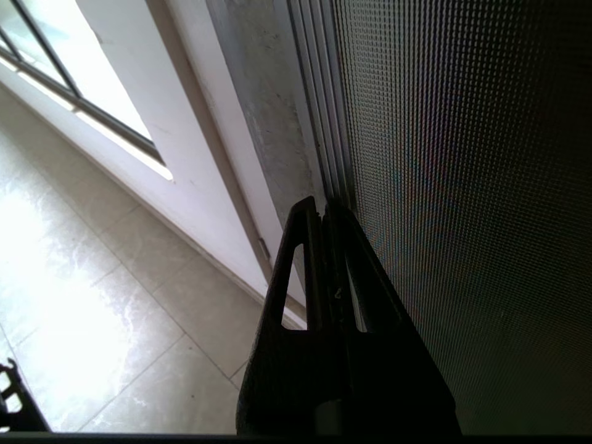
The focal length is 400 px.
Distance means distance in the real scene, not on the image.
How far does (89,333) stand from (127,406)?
0.433 m

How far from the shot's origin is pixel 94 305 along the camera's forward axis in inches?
72.80

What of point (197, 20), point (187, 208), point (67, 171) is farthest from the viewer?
point (67, 171)

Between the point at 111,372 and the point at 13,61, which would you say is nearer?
the point at 111,372

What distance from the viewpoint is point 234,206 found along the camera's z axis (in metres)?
1.144

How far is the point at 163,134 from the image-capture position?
1.192 m

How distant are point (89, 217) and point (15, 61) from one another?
145.6 cm

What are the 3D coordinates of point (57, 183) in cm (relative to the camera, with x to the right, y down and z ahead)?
(-157.8, -25.5, 260.4)

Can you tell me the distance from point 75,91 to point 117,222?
73.1 centimetres

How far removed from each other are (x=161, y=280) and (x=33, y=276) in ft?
2.604

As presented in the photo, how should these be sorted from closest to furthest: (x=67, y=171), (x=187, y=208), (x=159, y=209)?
(x=187, y=208) → (x=159, y=209) → (x=67, y=171)

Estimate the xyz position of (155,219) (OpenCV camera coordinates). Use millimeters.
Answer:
(-762, -12, 2148)

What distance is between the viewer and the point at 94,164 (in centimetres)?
265.3

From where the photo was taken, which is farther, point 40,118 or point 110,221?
point 40,118

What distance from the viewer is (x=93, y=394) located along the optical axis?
5.085ft

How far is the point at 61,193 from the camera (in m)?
2.517

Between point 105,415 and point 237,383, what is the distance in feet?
1.713

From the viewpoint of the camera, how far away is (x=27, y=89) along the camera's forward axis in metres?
2.833

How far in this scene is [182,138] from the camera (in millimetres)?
1086

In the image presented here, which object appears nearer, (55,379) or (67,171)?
(55,379)

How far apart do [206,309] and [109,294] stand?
53.2 centimetres

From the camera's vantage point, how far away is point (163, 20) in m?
0.784

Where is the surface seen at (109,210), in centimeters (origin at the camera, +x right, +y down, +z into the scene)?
(-107.9, -6.6, 229.0)
